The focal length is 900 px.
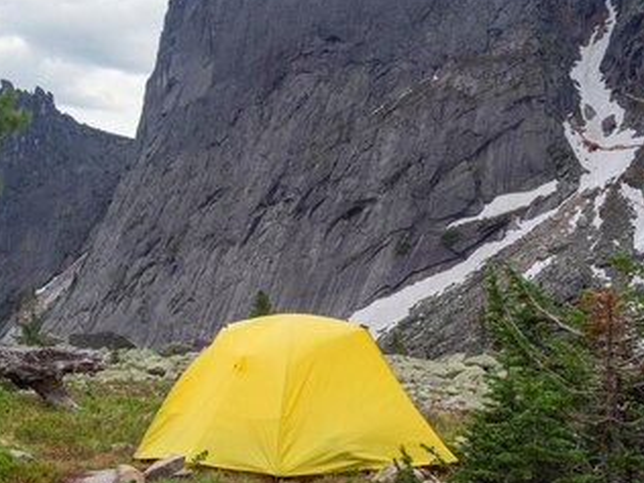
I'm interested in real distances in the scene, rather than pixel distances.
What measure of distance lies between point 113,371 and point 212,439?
13779 mm

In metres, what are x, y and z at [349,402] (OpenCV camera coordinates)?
(0.39, 2.36, 13.18)

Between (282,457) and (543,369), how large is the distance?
615 centimetres

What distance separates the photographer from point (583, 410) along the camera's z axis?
723 centimetres

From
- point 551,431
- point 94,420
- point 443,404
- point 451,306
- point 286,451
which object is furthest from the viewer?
point 451,306

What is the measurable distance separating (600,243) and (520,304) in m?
70.5

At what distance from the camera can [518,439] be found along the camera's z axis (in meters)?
6.65

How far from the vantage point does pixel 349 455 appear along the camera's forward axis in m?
12.7

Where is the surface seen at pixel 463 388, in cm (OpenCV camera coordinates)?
(344, 359, 2217)

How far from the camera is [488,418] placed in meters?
7.45

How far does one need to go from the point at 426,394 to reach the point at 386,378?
7.43 metres

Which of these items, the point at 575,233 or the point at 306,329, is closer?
the point at 306,329

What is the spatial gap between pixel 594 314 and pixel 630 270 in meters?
0.46

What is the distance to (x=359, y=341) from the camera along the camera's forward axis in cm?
1373

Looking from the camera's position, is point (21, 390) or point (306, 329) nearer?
point (306, 329)

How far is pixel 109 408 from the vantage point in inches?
681

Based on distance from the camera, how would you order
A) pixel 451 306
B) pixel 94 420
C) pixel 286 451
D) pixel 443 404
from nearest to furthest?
pixel 286 451, pixel 94 420, pixel 443 404, pixel 451 306

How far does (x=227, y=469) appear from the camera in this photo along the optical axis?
41.2 feet

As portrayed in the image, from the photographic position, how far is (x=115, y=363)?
1119 inches

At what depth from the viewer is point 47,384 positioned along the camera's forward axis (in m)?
17.1

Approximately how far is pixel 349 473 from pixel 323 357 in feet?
5.57

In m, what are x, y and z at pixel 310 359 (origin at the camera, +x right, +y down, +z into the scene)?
(-0.17, 1.72, 13.03)

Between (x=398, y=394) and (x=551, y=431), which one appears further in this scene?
(x=398, y=394)
